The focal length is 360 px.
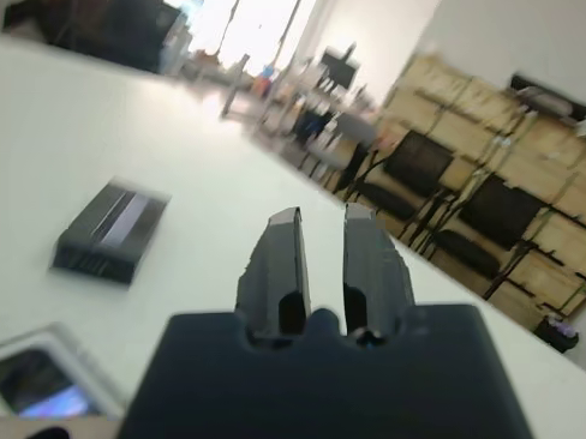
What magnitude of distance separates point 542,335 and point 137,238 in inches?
113.35

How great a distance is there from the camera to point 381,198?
266.8cm

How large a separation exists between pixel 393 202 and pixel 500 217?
788 mm

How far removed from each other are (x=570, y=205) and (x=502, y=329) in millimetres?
2567

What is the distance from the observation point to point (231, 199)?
1.693ft

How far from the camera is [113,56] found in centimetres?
223.4

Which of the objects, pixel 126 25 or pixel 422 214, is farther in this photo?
pixel 422 214

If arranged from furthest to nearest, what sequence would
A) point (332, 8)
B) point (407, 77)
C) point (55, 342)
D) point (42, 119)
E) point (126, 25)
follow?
point (332, 8), point (407, 77), point (126, 25), point (42, 119), point (55, 342)

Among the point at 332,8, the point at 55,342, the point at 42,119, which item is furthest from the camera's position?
the point at 332,8

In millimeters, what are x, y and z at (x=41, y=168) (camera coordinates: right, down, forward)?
(-247, -50, 379)

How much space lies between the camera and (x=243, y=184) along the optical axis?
1.931 feet

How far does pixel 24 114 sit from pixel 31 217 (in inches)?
8.94

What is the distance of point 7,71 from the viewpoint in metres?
0.561

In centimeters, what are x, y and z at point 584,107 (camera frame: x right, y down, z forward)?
(218.2, -84.9, 247.4)

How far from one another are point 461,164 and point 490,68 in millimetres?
853

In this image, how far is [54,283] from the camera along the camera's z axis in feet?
0.858

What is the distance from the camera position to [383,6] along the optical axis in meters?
4.151

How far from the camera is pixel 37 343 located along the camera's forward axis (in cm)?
19.7

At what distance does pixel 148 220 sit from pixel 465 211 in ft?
8.924

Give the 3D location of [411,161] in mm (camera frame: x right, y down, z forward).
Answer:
(968, -478, 2846)

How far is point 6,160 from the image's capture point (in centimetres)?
36.7

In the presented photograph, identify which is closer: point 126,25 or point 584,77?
point 126,25

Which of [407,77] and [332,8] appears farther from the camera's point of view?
[332,8]
